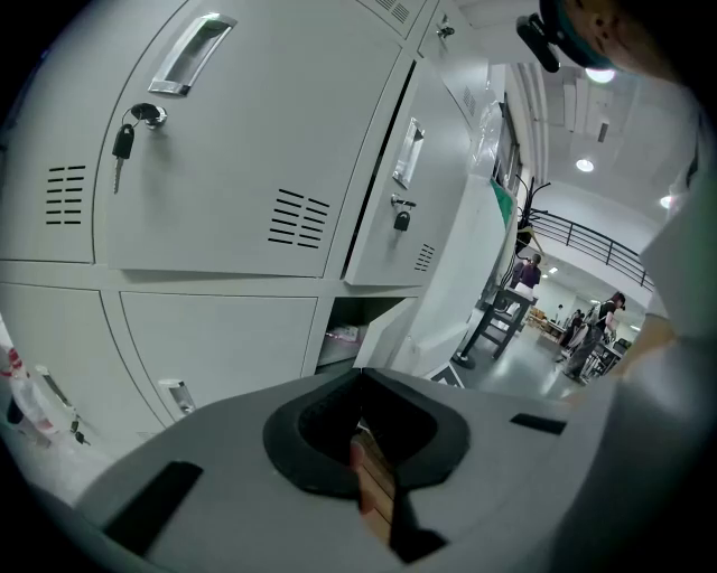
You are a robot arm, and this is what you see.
Judge whether the open low locker lies more than 800 millimeters away from the camera.
No.

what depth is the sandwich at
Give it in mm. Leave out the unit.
Can't see any sandwich.

